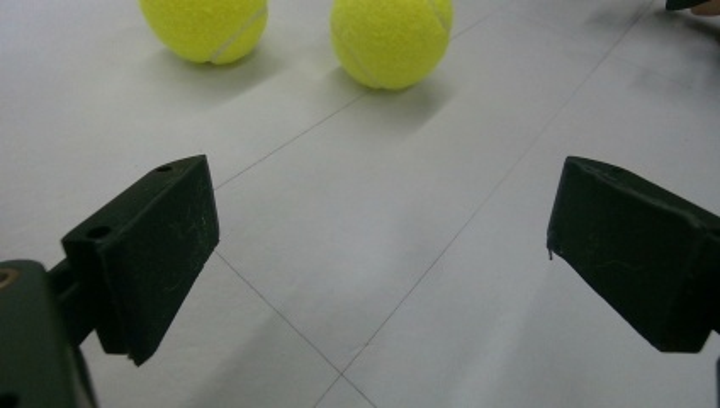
nearer of pixel column 197, row 82 and pixel column 618, row 73: pixel column 197, row 82
pixel column 316, row 334 z distance from camera (centimeters): 12.2
nearest to cam (pixel column 527, row 330|pixel column 107, row 58): pixel column 527, row 330
distance from camera to pixel column 576, row 257 (centimeters): 8.6
pixel column 70, row 28 camera distance (centimeters): 22.1
